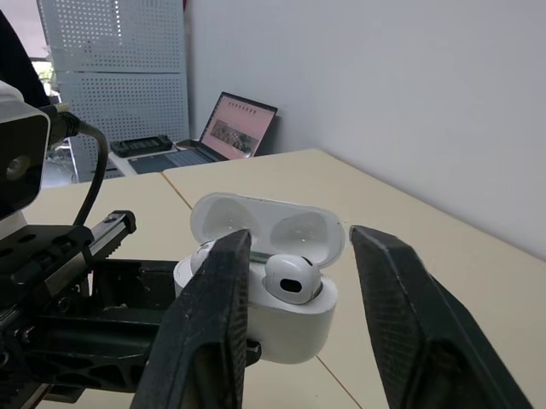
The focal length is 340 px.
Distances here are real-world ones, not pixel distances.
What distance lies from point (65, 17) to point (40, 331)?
1.395 m

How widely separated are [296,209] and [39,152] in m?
0.098

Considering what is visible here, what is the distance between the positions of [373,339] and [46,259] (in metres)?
0.116

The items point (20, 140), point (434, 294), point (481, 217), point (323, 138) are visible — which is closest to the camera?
point (434, 294)

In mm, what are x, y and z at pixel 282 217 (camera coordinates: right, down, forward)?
(3, 3, 107)

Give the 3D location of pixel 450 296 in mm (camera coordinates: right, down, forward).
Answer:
(34, 18, 65)

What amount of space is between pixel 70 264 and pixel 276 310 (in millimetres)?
86

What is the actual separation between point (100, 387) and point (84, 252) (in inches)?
2.13

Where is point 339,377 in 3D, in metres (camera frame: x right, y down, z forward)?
(0.057, 0.151, 0.293)

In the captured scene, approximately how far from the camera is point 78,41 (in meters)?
1.183

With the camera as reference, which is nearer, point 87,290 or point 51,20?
point 87,290

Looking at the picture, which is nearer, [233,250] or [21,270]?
[233,250]

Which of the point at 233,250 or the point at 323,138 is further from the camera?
the point at 323,138

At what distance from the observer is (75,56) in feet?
3.935

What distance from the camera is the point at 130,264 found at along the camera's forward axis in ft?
0.452

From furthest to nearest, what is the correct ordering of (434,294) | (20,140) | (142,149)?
1. (142,149)
2. (20,140)
3. (434,294)

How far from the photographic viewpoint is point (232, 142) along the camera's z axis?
1106 mm

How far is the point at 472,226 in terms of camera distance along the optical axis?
581mm

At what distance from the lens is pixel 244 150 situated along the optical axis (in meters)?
1.050

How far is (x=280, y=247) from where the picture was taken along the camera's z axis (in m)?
0.108

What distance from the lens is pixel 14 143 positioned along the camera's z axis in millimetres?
112

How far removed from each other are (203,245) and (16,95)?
88 mm

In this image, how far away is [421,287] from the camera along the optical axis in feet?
0.215
